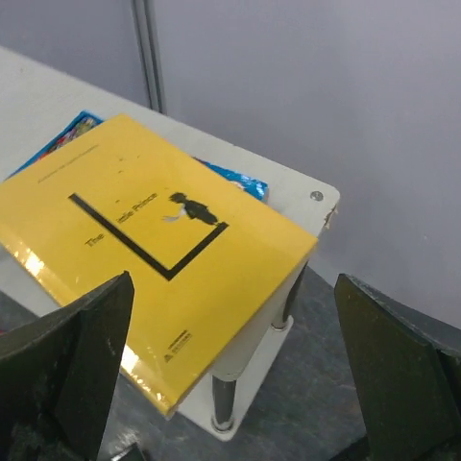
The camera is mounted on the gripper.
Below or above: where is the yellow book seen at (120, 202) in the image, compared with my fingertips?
Above.

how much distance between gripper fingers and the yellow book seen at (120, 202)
16.4 cm.

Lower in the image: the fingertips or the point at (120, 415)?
The point at (120, 415).

